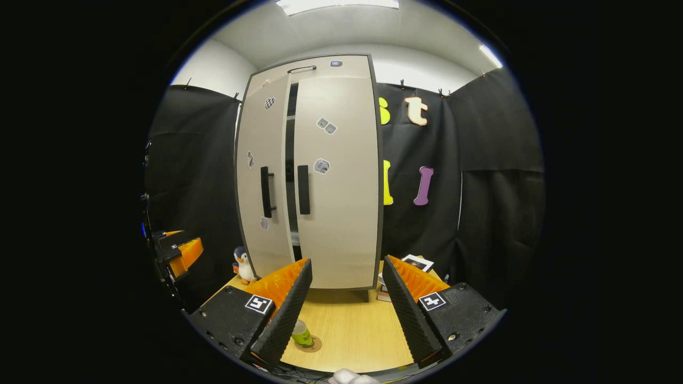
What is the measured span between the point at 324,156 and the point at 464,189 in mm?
1121

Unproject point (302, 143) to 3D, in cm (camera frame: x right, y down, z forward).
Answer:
(-11.7, -20.9, 44.1)

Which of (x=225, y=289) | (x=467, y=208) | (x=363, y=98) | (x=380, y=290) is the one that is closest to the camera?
(x=225, y=289)

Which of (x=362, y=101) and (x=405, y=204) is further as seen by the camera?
(x=405, y=204)

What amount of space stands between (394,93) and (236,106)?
4.085ft

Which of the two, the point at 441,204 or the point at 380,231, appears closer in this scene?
the point at 380,231

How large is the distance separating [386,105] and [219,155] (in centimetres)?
124.6

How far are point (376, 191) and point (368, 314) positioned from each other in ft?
1.73

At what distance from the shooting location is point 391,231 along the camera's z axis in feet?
3.62

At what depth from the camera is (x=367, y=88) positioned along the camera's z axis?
39.1cm

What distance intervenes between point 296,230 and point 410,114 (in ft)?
3.73

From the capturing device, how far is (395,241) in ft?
3.68

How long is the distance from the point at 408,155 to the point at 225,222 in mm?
1382

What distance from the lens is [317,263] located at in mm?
512

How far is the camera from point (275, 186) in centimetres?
41.9

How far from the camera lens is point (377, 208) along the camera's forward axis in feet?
1.55

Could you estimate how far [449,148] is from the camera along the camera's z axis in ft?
3.07

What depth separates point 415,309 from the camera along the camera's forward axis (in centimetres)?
6.5

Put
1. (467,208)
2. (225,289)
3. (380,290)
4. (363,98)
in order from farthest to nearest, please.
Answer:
(467,208) > (380,290) > (363,98) > (225,289)

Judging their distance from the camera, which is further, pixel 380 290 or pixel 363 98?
pixel 380 290

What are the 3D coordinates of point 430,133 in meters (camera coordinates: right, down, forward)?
(0.648, -0.592, 0.930)

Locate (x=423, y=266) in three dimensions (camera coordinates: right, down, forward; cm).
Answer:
(39.8, 34.2, 65.0)

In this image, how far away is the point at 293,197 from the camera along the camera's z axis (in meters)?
0.47
